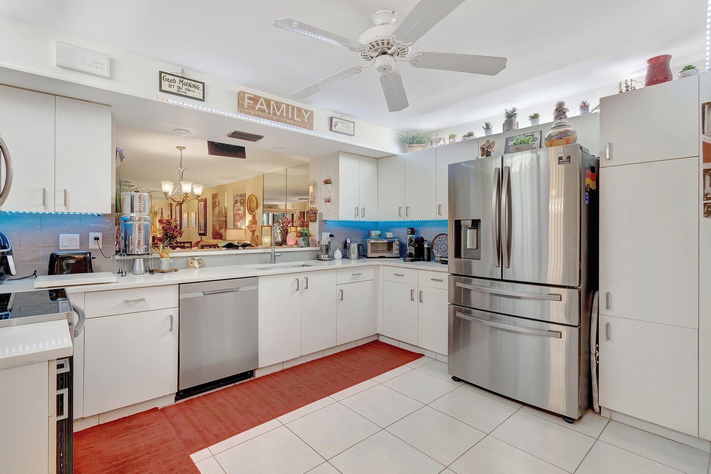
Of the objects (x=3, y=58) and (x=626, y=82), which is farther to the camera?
(x=626, y=82)

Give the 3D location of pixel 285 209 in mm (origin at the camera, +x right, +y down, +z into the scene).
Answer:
(-1062, -408, 5055)

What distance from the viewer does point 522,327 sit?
2.47 meters

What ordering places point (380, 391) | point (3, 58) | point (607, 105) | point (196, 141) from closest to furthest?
point (3, 58)
point (607, 105)
point (380, 391)
point (196, 141)

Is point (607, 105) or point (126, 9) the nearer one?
point (126, 9)

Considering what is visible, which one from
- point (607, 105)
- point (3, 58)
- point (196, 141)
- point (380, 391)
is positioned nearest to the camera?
point (3, 58)

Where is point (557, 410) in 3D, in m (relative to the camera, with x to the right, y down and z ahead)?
(1.34, 1.16, 2.31)

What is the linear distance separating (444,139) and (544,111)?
1.10 metres

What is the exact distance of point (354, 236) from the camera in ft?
14.9

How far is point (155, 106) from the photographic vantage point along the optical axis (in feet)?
8.01

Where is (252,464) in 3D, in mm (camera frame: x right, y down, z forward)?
(-561, 1231, 1825)

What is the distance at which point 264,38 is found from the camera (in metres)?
2.19

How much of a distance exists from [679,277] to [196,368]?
321 centimetres

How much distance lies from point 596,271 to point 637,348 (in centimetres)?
54

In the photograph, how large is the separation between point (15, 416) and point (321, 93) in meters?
2.87

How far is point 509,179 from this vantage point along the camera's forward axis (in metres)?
2.52

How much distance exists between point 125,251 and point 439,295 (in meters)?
2.66

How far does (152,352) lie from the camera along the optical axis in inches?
91.1

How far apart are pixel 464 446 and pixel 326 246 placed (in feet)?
8.50

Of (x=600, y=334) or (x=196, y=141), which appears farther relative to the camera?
(x=196, y=141)

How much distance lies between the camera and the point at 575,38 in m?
2.29

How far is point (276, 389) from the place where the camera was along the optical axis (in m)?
2.70

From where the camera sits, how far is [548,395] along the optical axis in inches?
92.4
